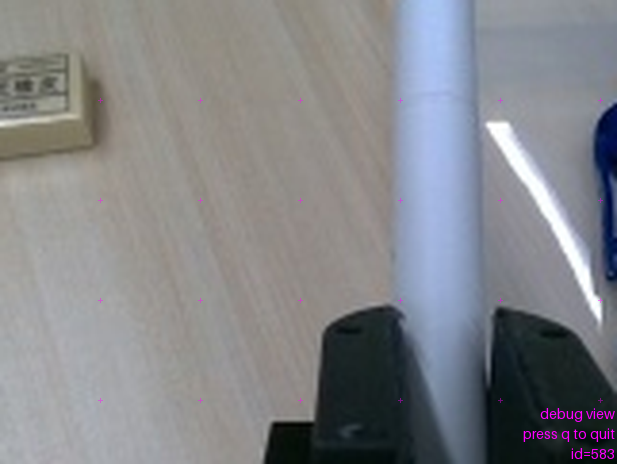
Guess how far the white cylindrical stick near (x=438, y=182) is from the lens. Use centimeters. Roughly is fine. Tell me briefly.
About 10 cm.
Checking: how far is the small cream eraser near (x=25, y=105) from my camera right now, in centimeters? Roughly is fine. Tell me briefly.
It's roughly 21 cm from the lens.
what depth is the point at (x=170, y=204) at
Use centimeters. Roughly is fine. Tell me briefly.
Around 21 cm.
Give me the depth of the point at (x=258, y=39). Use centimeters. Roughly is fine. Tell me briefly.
I'd say 23 cm.
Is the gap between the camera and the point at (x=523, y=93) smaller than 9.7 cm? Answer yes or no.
No
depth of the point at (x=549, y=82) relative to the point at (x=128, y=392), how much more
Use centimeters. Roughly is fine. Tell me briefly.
4 cm, approximately.
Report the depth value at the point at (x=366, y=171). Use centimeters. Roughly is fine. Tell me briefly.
Roughly 21 cm from the viewpoint.
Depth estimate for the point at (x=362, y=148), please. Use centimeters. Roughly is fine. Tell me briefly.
Roughly 22 cm from the viewpoint.
